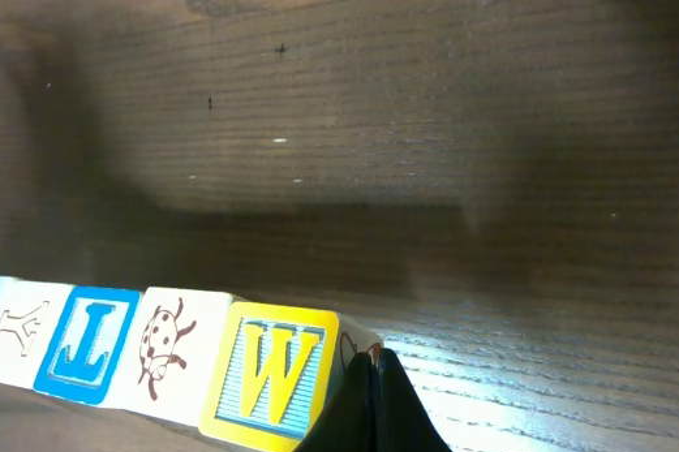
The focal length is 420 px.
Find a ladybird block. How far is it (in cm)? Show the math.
Location: (170, 353)
Opposite edges: (150, 414), (186, 289)
Size in pixels = √((186 − 150)² + (414 − 289)²) = 130 px
Real size ≈ 3.1 cm
Distance = focal length × real size ÷ size in pixels = 420 × 3.1 ÷ 130 = 10.0 cm
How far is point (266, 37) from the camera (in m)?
0.166
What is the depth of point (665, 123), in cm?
12.0
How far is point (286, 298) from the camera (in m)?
0.162
